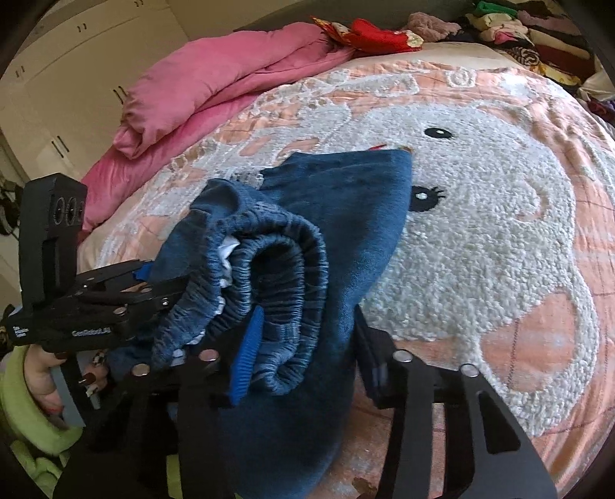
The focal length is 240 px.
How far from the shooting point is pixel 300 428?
0.088 meters

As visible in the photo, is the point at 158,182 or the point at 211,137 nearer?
the point at 211,137

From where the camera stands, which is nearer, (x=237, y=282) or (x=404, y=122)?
(x=237, y=282)

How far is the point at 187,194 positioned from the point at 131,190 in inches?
16.89

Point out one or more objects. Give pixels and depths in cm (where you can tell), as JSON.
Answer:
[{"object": "pink duvet", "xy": [215, 88], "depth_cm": 47.6}, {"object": "elastic waistband", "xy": [277, 276], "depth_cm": 10.8}, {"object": "green sleeve", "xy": [27, 414]}, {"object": "red garment", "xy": [368, 34]}, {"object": "pants", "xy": [346, 214], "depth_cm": 13.3}]

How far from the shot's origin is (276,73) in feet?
1.944

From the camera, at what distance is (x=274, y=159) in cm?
25.8

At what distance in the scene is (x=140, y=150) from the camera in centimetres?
45.1

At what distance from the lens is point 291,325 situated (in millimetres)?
102

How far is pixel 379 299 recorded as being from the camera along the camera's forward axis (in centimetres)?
11.6

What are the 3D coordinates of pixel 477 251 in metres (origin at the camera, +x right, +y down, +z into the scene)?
(0.095, 0.000, 0.104)

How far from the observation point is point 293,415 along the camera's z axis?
0.093m

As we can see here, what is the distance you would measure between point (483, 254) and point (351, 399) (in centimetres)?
10.1

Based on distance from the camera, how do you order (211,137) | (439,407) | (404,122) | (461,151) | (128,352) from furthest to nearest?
(211,137) > (404,122) > (461,151) > (128,352) > (439,407)

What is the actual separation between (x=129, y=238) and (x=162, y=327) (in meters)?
0.312

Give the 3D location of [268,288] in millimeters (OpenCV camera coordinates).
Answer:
(-18, 17, 109)

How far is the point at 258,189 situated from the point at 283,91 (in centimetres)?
44.5

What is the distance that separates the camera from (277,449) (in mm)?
83
